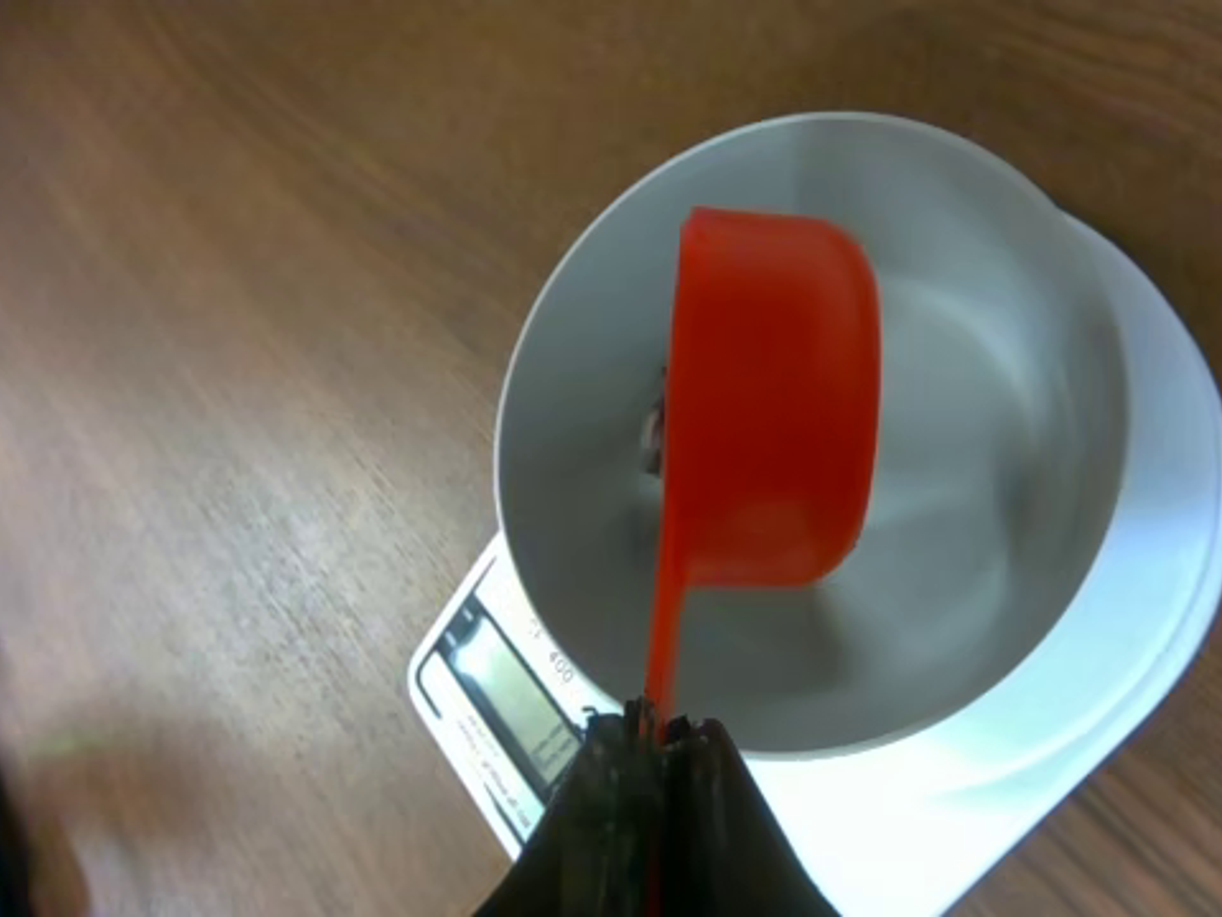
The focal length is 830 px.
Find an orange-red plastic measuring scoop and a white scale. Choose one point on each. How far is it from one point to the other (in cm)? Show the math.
Orange-red plastic measuring scoop: pixel (772, 342), depth ≈ 10.5 cm
White scale: pixel (897, 854), depth ≈ 18.3 cm
Gap in the image plane ≈ 11.0 cm
Depth gap = 18.3 − 10.5 = 7.8 cm
Distance = √(gap in the image plane² + depth gap²) = √(11.0² + 7.8²) = 13.5 cm
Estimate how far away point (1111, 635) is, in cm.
16.1
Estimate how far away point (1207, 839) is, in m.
0.18
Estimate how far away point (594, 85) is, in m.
0.30
